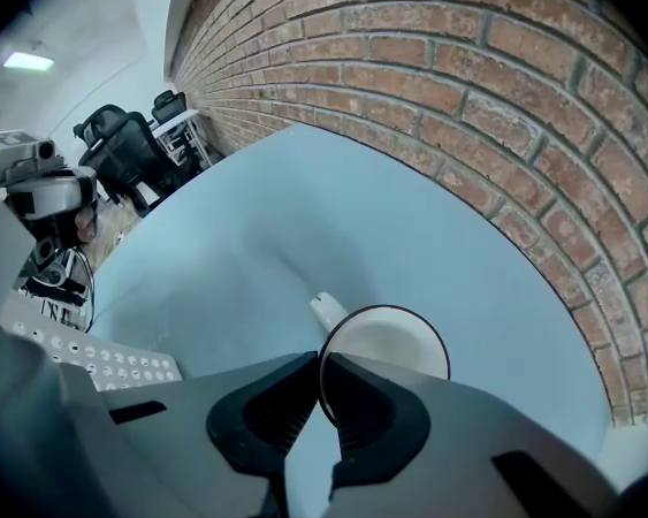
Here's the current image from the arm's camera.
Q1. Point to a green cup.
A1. I don't see any green cup in this image.

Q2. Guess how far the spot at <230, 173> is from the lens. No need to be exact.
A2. About 0.36m

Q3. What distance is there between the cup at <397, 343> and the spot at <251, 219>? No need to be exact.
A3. About 0.27m

